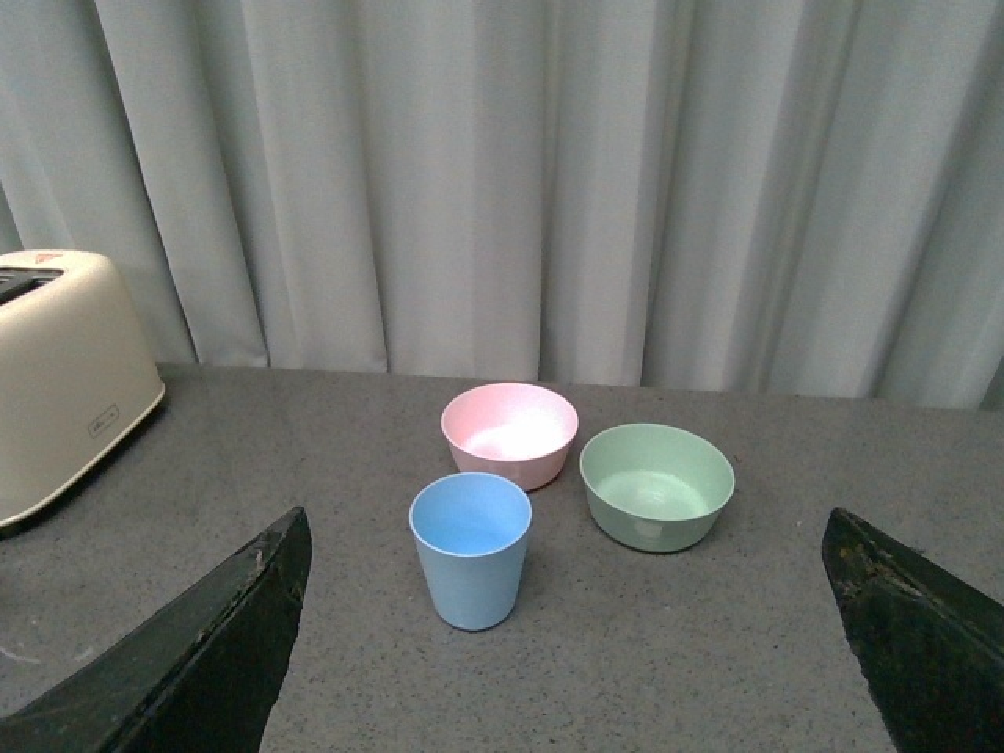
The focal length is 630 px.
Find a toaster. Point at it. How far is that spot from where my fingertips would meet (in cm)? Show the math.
Where the fingertips would meet: at (551, 524), depth ≈ 10.0 cm
Toaster: at (79, 369), depth ≈ 52.4 cm
Ahead = object depth − fingertip depth = 52.4 − 10.0 = 42.4 cm
Right of the fingertips ≈ -36.6 cm
Down from the fingertips ≈ -3.5 cm
Straight-line distance = √(ahead² + right² + down²) = √(42.4² + (-36.6)² + (-3.5)²) = 56.1 cm
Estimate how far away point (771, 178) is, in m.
0.575
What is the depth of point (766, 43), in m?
0.526
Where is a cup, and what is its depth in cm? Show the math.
Pixel: (468, 518)
Edges: (470, 472), (470, 629)
Size in the image = 629 − 472 = 157 px
True size ≈ 10.2 cm
Depth = focal length × true size ÷ size in the image = 630 × 10.2 ÷ 157 = 40.9 cm
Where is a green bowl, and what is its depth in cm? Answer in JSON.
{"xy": [661, 485], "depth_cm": 53.3}
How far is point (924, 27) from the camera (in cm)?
51.0
